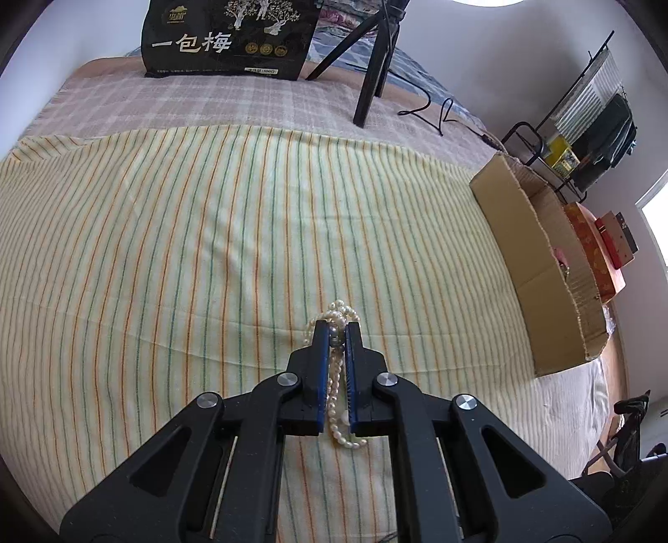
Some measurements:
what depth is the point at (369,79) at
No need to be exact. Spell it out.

Ten inches.

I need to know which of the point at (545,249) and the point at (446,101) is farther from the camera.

The point at (446,101).

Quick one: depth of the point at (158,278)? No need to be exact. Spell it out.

Five inches.

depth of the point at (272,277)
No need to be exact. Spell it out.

Six inches.

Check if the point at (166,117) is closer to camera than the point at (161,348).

No.

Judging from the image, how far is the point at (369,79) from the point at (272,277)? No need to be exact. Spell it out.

Eleven inches.

